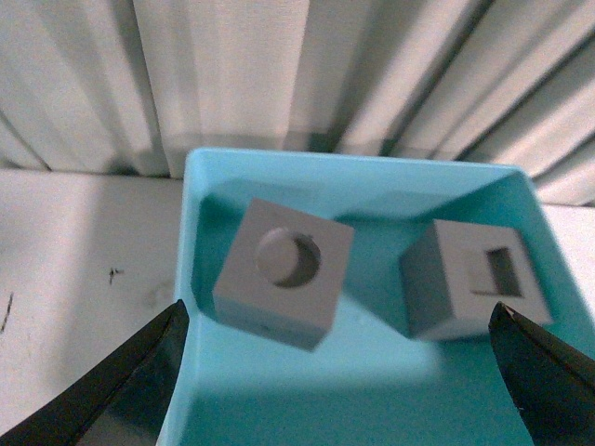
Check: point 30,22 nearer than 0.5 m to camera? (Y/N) Y
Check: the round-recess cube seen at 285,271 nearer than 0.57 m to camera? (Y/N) Y
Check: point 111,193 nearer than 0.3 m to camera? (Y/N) N
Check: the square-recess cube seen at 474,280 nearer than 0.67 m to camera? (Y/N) Y
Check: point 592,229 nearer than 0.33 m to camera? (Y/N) N
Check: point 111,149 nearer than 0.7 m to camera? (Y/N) Y
